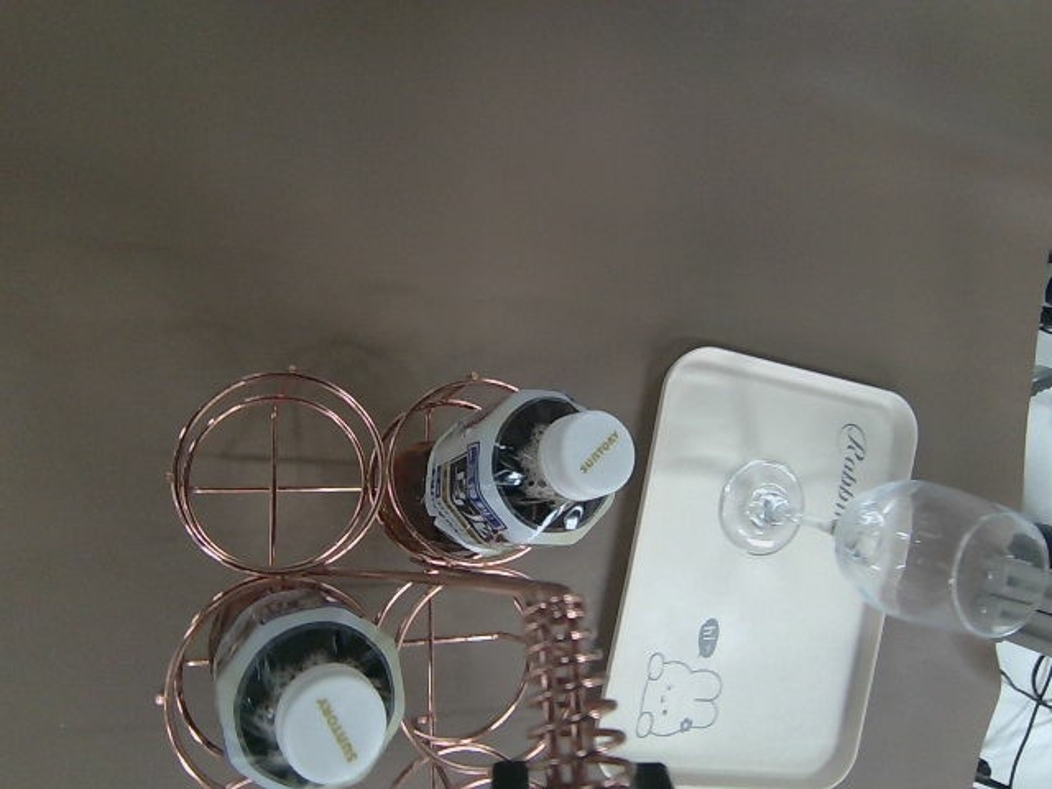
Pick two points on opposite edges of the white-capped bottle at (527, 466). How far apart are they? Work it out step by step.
Physical size ≈ 6.2 cm
Endpoints: (516, 392), (539, 543)
Apparent size = √((539 − 516)² + (543 − 392)²) = 153 px
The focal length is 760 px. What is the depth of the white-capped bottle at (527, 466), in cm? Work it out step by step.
Depth = focal length × physical size / apparent size = 760 × 6.2 / 153 = 30.8 cm
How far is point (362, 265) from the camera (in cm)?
46.8
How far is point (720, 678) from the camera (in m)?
0.56
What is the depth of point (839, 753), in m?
0.59
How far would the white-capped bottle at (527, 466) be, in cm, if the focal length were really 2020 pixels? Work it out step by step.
Depth = focal length × physical size / apparent size = 2020 × 6.2 / 153 = 81.9 cm
